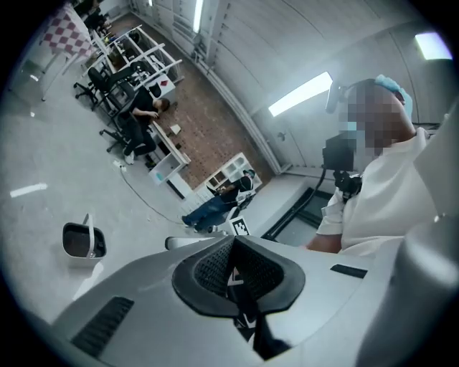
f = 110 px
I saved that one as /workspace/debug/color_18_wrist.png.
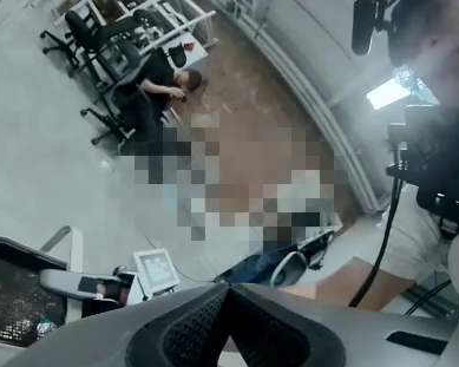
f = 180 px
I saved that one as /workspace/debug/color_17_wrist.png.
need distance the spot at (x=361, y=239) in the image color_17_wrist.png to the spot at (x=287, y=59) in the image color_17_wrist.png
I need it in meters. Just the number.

2.79

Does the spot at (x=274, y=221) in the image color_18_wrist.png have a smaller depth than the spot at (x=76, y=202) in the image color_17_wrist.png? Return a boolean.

False

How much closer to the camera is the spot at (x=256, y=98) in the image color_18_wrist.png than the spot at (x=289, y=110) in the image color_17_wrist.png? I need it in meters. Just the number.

0.56

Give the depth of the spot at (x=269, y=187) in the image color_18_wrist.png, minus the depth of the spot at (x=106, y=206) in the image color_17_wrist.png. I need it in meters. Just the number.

1.89

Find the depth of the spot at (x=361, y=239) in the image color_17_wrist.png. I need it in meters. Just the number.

2.18

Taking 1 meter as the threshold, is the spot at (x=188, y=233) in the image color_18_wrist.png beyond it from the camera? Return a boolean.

True

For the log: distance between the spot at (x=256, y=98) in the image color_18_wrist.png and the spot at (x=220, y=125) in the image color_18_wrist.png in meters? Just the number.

1.11

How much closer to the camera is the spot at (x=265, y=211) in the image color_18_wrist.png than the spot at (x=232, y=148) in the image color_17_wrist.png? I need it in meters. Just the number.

0.37

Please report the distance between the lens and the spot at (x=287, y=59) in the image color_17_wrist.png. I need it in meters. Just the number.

2.26

